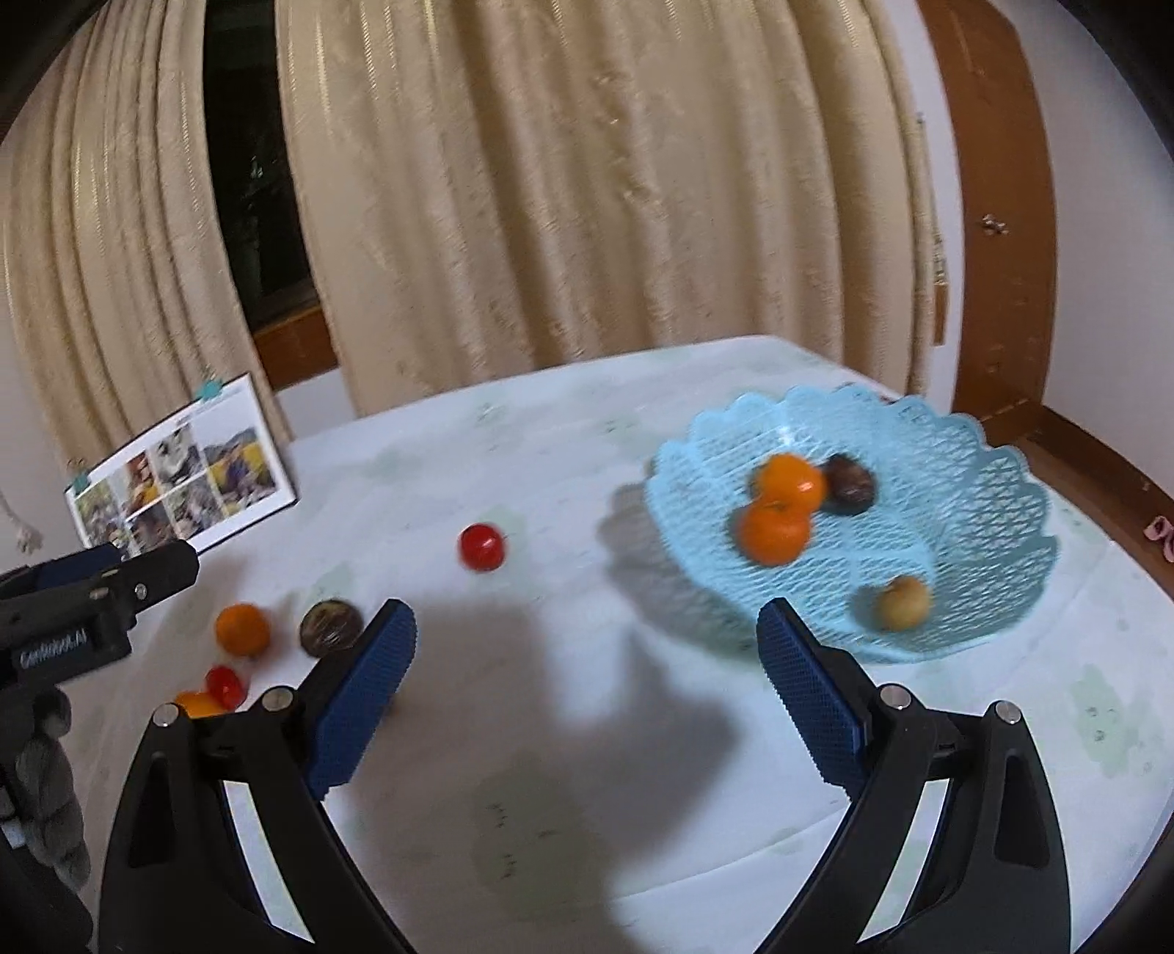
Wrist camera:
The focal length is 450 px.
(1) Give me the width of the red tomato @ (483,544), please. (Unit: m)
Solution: approx. 0.027 metres
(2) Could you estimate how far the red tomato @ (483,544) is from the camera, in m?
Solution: approx. 0.253 metres
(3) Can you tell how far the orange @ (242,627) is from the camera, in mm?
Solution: approx. 207 millimetres
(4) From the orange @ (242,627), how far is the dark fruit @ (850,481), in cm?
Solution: approx. 37.3 centimetres
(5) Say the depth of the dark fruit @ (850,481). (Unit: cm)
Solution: approx. 22.7 centimetres
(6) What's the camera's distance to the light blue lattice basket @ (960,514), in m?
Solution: approx. 0.191 metres
